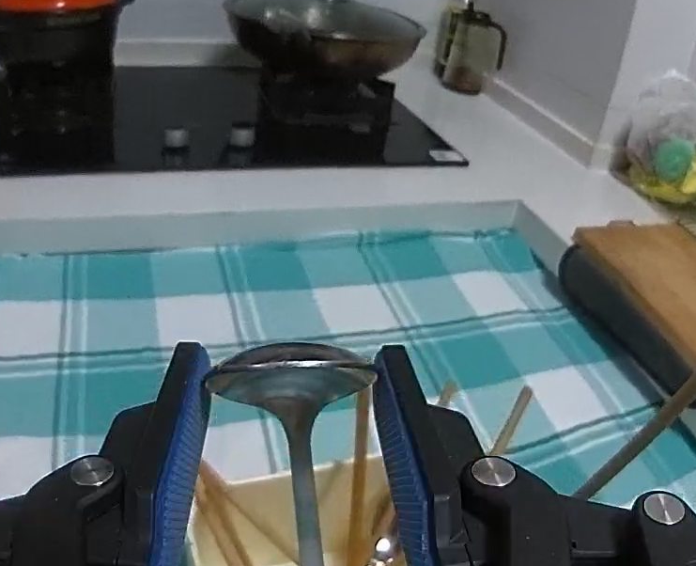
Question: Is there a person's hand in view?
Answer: No, none is visible.

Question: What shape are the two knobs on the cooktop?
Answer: The two knobs are round and short, like small cylinders.

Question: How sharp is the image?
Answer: The image is somewhat soft and grainy, with little fine detail.

Question: From the camera's point of view, is the teal checked cloth near x=11, y=344 more than 1 m away? (Y/N)
Answer: N

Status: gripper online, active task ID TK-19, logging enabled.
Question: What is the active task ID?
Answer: The active task ID is TK-19.

